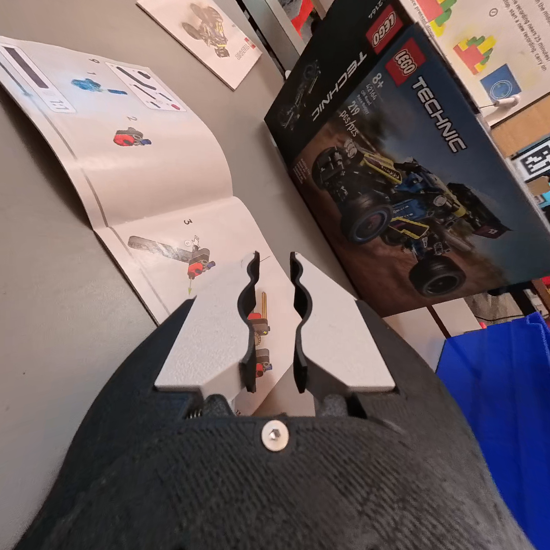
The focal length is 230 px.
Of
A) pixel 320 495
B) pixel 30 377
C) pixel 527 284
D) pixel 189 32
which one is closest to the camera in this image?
pixel 320 495

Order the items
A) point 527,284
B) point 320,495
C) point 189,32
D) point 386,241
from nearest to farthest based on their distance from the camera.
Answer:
1. point 320,495
2. point 386,241
3. point 189,32
4. point 527,284

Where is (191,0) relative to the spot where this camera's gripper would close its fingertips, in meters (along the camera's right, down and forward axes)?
(-0.096, -0.300, 0.112)

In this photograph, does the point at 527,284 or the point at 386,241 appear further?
the point at 527,284

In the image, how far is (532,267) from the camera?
154mm

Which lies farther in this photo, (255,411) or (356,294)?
(356,294)

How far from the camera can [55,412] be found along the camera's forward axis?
0.306 feet

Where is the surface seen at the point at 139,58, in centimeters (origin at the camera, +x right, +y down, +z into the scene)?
(-11.2, -17.9, 19.1)

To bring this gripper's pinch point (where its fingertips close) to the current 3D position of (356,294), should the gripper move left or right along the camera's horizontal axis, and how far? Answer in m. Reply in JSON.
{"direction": "right", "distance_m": 0.088}

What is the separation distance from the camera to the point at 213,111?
0.222m

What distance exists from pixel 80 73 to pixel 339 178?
20.1 centimetres

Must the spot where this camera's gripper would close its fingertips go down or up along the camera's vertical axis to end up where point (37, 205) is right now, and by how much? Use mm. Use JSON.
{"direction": "up", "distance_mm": 20}

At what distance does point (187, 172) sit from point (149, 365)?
13.3 centimetres

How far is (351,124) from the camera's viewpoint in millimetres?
198

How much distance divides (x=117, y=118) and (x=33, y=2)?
112mm

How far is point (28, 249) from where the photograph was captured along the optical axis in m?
0.107

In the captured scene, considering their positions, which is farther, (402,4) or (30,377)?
(402,4)

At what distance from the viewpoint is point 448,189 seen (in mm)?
169

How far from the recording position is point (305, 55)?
212mm

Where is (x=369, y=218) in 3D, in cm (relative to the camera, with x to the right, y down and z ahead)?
(8.7, -5.2, 21.3)

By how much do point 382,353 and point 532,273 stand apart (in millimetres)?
164

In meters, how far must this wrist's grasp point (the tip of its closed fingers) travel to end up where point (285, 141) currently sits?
0.162

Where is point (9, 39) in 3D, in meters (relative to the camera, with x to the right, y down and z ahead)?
(-0.155, -0.137, 0.135)

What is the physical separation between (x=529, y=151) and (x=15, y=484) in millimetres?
2788

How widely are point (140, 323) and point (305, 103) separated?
0.238m

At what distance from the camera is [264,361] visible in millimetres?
155

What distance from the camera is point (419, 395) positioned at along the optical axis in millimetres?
61
